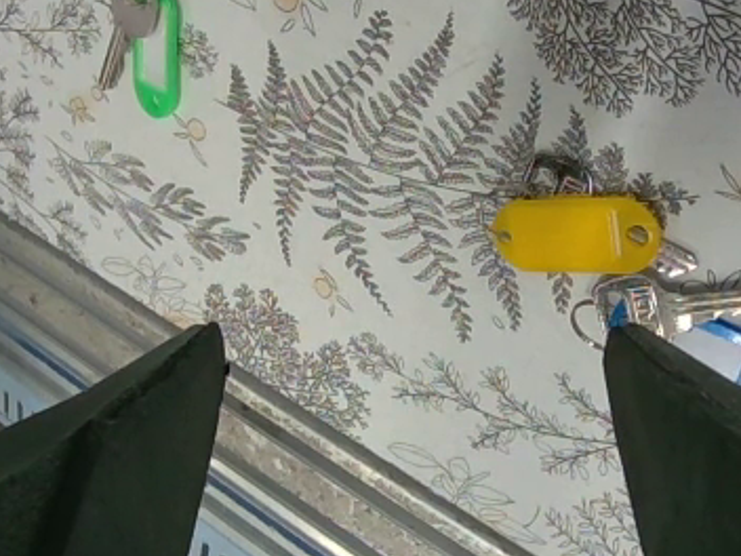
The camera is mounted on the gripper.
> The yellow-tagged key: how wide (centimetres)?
2.2
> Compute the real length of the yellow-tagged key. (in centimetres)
4.7
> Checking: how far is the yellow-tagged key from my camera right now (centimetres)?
22.6
